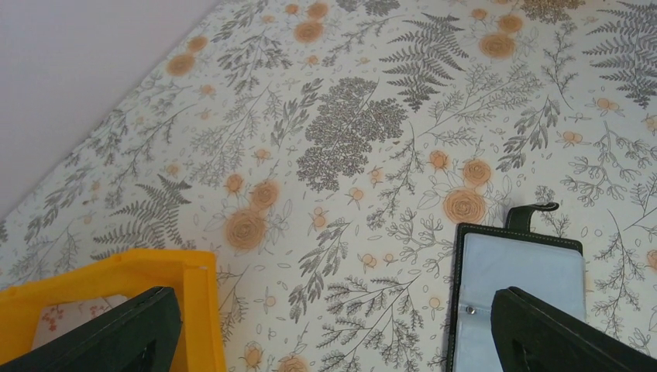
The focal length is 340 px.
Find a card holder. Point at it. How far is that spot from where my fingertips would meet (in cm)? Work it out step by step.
Where the fingertips would meet: pixel (336, 306), depth ≈ 9.5 cm
Card holder: pixel (507, 257), depth ≈ 29.0 cm
Ahead = object depth - fingertip depth = 29.0 - 9.5 = 19.5 cm
Right of the fingertips ≈ 15.3 cm
Down from the fingertips ≈ 2.9 cm
Distance = √(ahead² + right² + down²) = √(19.5² + 15.3² + 2.9²) = 25.0 cm
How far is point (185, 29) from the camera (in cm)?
47.9
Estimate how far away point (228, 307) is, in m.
0.315
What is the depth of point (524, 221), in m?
0.308
